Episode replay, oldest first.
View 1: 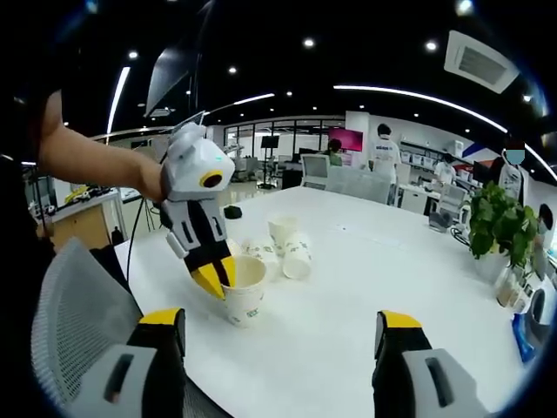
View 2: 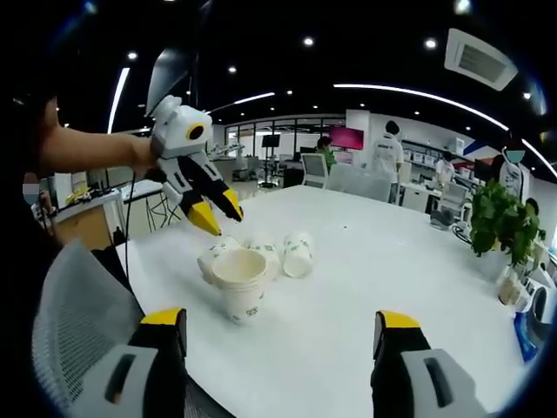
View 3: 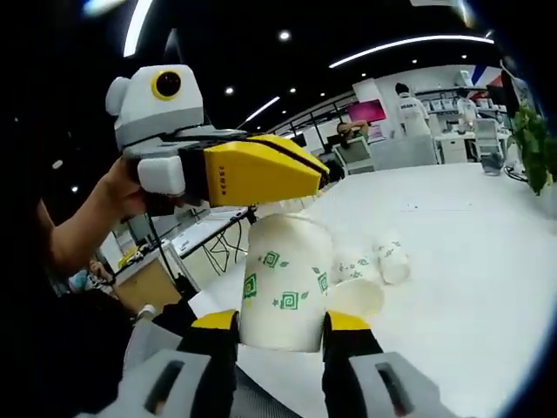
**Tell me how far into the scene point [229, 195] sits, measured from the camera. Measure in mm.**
Around 81 mm.

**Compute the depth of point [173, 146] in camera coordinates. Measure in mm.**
Around 83 mm.

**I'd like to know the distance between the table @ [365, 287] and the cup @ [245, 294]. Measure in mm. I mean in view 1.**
Around 258 mm.

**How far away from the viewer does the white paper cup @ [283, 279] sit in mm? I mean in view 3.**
Around 98 mm.

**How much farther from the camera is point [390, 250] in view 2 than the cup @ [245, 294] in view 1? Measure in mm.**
265 mm.

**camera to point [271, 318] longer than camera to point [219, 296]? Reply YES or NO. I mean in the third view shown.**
NO.

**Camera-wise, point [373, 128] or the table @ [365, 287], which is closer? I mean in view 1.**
The table @ [365, 287].

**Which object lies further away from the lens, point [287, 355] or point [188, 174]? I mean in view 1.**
Point [287, 355].

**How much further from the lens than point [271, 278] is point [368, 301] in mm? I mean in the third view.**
Around 72 mm.

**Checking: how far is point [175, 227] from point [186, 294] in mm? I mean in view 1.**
Around 181 mm.

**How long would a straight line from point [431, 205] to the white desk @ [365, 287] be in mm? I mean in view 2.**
Around 2875 mm.

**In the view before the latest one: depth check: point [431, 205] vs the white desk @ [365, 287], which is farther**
Point [431, 205].

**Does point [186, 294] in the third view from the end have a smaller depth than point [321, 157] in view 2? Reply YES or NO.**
YES.

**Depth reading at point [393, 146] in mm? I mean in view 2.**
Around 1861 mm.

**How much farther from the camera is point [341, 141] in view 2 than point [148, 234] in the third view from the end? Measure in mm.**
2229 mm.

